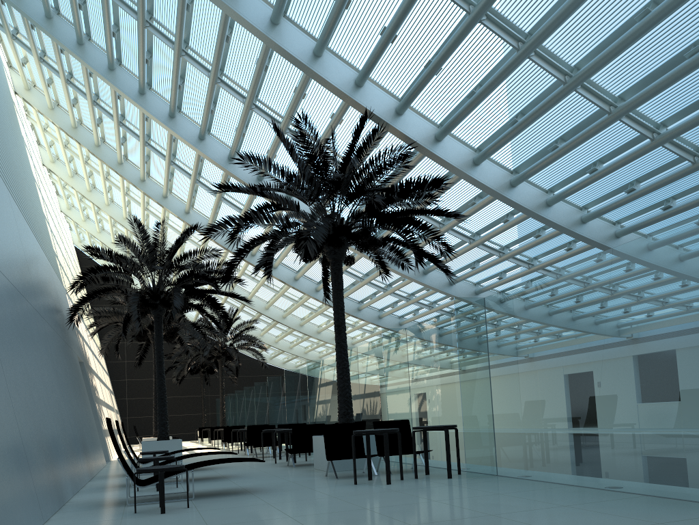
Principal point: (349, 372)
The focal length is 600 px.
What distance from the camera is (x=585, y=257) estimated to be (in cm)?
1577

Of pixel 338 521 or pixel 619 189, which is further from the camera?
pixel 619 189

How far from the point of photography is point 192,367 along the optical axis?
3514cm

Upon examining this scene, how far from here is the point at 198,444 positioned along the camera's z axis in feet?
102

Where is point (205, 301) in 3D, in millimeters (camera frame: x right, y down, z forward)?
(-3944, -1981, 16336)

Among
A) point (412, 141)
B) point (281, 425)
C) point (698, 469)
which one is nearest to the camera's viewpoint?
point (698, 469)

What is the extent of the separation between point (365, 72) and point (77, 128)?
1471cm

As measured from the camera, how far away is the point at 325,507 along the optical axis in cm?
657

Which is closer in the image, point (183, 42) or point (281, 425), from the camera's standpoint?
point (183, 42)

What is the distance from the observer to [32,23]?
1581cm

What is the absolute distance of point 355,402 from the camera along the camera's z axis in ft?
46.4

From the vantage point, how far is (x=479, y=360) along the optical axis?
347 inches

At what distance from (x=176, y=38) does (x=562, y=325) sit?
11.1m

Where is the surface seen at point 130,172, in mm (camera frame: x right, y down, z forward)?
(-8093, -7394, 21946)

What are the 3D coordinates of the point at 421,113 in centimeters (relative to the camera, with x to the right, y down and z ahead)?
(148, -532, 1221)

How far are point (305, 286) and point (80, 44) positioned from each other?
35.8 feet

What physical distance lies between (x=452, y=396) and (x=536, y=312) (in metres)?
2.58

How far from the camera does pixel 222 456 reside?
18.0 metres

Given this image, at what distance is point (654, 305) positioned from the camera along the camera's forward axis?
596 centimetres

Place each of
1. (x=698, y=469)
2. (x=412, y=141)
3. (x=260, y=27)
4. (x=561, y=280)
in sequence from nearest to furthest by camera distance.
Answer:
(x=698, y=469) → (x=561, y=280) → (x=260, y=27) → (x=412, y=141)

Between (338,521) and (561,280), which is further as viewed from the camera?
(561,280)

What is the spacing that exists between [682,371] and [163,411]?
1315cm

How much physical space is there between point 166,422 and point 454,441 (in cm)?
896
